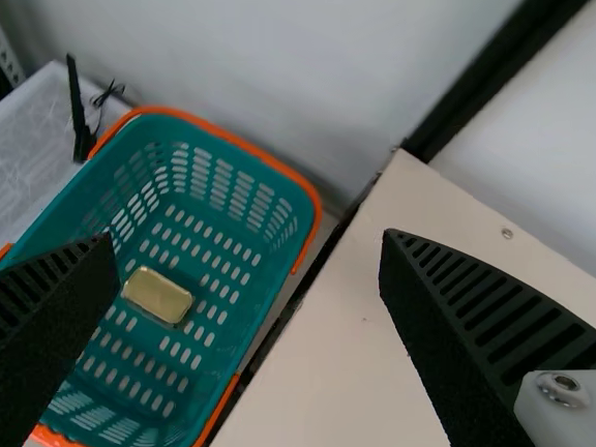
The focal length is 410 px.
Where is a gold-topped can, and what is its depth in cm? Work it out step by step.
Pixel: (157, 296)
Opposite edges: (130, 278), (186, 313)
Apparent size = sqrt((186 - 130)**2 + (313 - 278)**2) = 66 px
Physical size ~ 9.4 cm
Distance = focal length * physical size / apparent size = 410 * 9.4 / 66 = 58.4 cm
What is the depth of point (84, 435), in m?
0.382
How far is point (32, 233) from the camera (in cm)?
42.2
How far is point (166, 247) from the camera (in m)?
0.623
